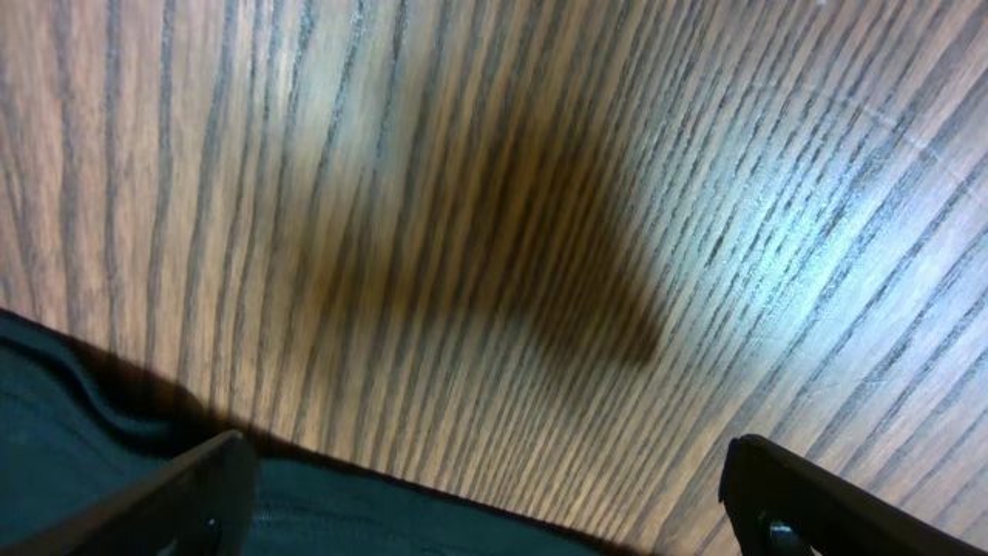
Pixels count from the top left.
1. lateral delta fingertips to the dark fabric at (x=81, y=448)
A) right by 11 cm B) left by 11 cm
B) left by 11 cm
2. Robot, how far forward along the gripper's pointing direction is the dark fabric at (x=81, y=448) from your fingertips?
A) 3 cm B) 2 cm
A) 3 cm
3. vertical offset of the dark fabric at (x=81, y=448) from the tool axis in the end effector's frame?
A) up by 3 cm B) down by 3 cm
B) down by 3 cm
